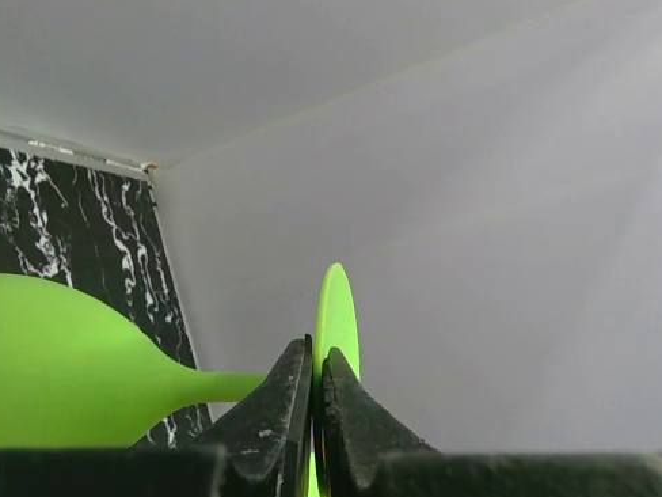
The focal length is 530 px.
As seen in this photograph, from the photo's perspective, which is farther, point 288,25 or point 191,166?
point 191,166

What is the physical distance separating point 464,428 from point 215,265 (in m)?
0.468

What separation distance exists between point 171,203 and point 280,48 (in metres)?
0.372

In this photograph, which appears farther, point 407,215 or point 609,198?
point 407,215

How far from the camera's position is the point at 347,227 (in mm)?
812

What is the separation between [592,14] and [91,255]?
2.407ft

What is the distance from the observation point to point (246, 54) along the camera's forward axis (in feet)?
2.159

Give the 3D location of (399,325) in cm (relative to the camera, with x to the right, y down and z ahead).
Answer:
(10.0, 11.2, 77.4)

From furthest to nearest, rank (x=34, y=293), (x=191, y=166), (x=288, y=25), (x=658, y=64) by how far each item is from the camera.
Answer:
(x=191, y=166) > (x=658, y=64) > (x=288, y=25) > (x=34, y=293)

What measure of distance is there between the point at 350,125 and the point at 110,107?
0.342 metres

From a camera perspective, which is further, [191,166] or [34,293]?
[191,166]

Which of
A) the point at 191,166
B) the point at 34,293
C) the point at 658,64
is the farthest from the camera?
the point at 191,166

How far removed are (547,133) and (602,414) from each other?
376mm

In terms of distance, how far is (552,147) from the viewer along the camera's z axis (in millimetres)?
719

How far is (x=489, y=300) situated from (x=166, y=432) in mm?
481

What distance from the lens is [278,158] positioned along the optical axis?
2.831 feet

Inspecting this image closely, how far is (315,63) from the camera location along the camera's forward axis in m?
0.723

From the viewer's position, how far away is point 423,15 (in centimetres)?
67.7

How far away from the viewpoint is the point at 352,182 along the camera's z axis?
2.674 ft

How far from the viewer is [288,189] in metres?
0.852

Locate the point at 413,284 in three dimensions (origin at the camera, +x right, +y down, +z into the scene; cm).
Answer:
(11.9, 5.2, 77.0)

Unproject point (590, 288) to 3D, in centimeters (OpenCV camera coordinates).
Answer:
(33.6, 5.2, 68.7)

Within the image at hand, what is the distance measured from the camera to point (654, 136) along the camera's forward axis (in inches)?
26.70
